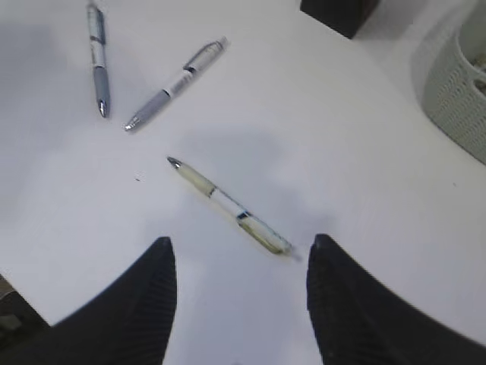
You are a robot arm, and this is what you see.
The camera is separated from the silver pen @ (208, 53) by three hundred ninety-nine millimetres.
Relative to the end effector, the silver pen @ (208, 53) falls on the left.
